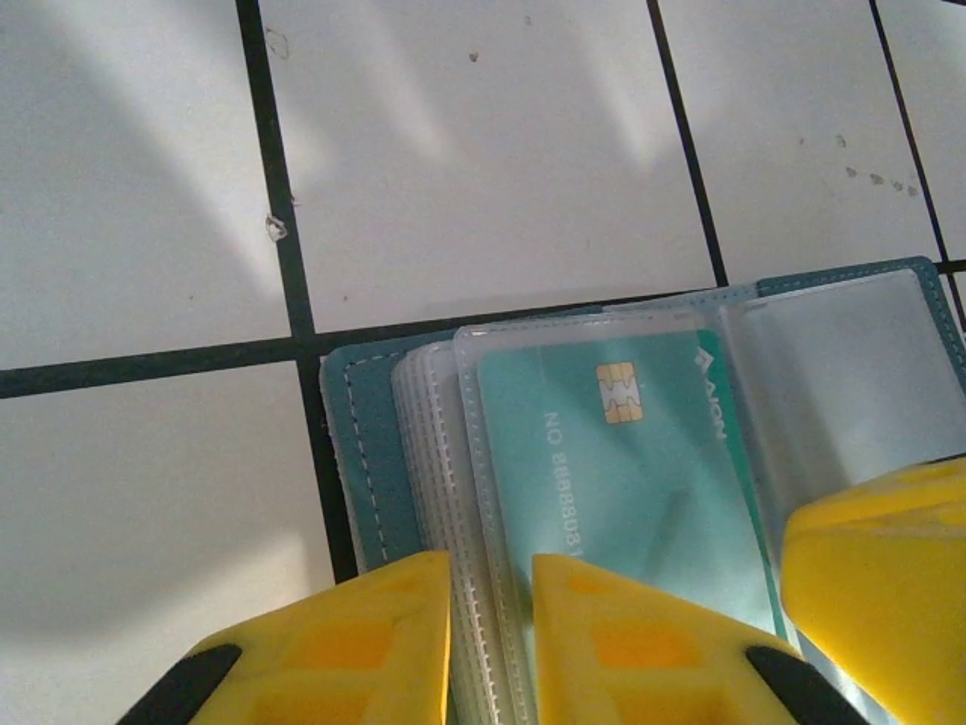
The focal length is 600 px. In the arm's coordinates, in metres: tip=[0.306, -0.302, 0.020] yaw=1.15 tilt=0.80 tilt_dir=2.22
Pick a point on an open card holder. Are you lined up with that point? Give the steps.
Open card holder: at (367, 453)
Going straight down, the gripper lands at: (487, 583)
Error right in the image ≈ -0.018 m
Error up in the image ≈ 0.020 m
Image right, in the arm's axes = (cos(yaw), sin(yaw)) = (cos(1.15), sin(1.15)) = (0.408, 0.913)
Image up, in the arm's axes = (-sin(yaw), cos(yaw)) = (-0.913, 0.408)
Move = error right * image right + error up * image up = -0.018 * (0.408, 0.913) + 0.020 * (-0.913, 0.408) = (-0.026, -0.008) m
Target = tip + move = (0.306, -0.302) + (-0.026, -0.008) = (0.280, -0.310) m
Length of the move = sqrt((-0.026)^2 + (-0.008)^2) = 0.027 m
Lined up (within 0.02 m)? 0.027 >= 0.02, so no
